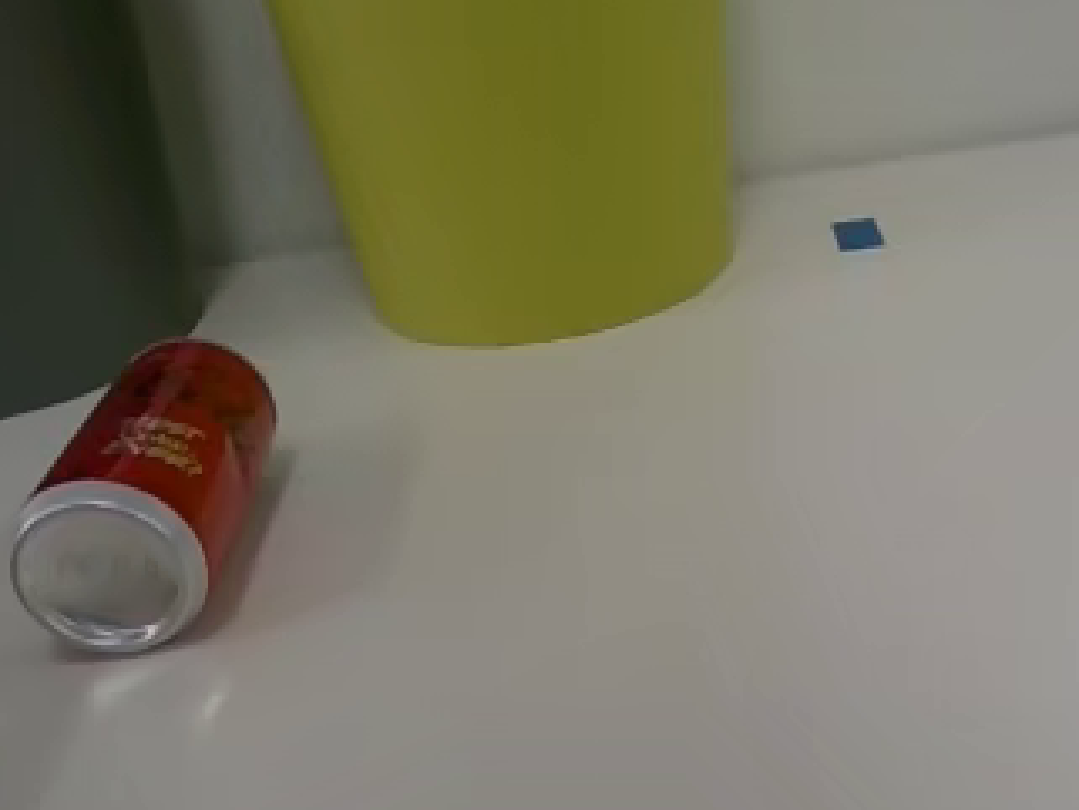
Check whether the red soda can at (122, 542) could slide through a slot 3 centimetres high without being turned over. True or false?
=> false
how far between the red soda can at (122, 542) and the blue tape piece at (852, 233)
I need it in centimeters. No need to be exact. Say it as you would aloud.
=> thirty-five centimetres
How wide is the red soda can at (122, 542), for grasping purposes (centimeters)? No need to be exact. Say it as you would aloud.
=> five centimetres
